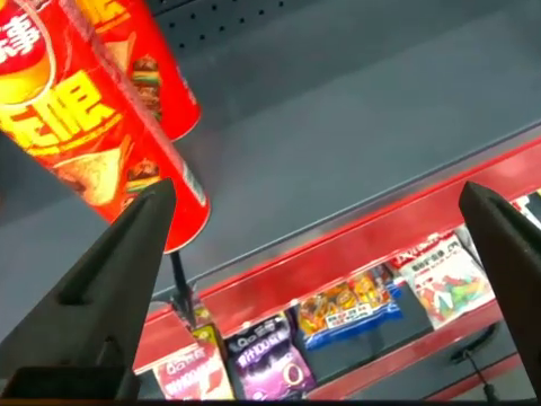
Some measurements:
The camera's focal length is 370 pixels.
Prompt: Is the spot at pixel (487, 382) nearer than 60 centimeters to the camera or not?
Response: No.

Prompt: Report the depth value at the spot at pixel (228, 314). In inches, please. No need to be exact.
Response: Roughly 10 inches.

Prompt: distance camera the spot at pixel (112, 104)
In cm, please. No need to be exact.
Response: Roughly 19 centimeters.

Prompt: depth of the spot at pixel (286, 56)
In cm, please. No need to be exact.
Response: Roughly 39 centimeters.

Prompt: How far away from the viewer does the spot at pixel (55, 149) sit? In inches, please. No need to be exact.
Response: Roughly 8 inches.

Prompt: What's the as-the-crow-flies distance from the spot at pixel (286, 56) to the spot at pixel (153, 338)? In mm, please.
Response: Roughly 297 millimeters.

